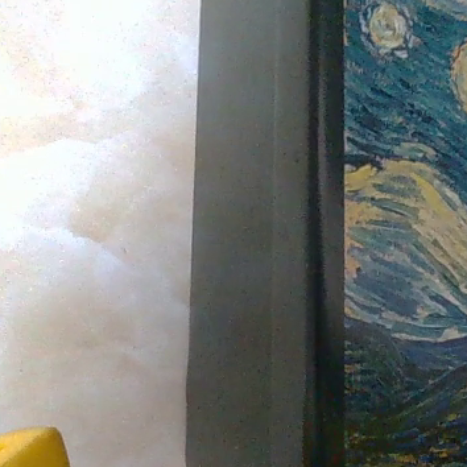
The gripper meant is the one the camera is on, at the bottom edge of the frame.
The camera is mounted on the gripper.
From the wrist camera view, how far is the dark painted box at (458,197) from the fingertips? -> 54 millimeters
